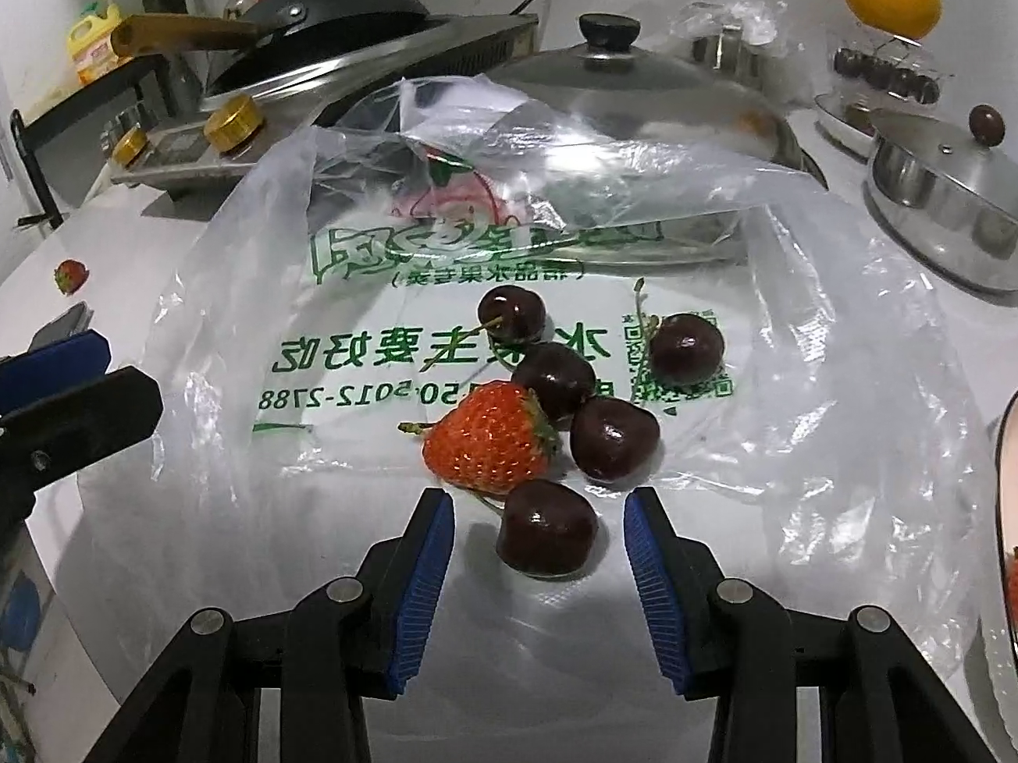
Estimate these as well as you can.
For the dark cherry at pixel 616,438, the width is 1.0 inches.
